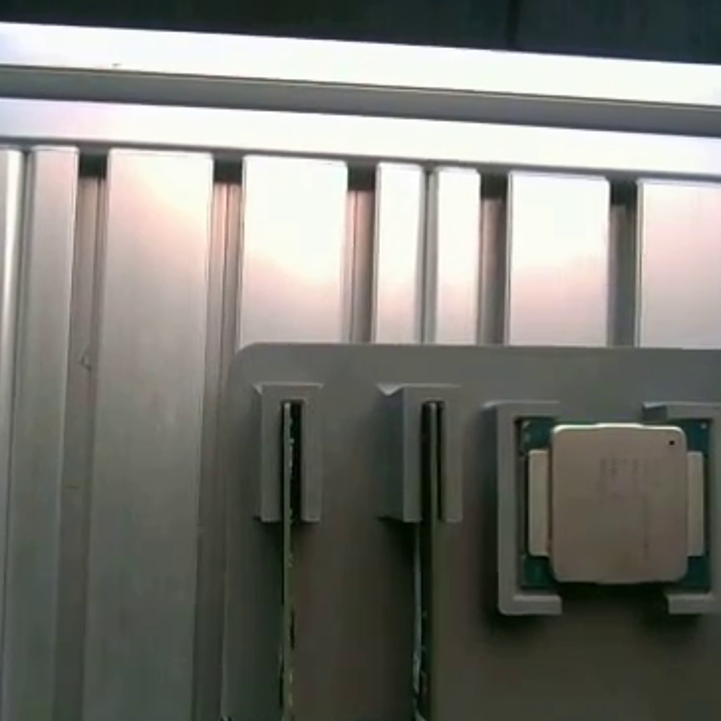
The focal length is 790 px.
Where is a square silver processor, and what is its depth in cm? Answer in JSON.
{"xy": [618, 475], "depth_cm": 21.0}
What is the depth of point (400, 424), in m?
0.21
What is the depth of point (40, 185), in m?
0.23
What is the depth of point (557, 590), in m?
0.21
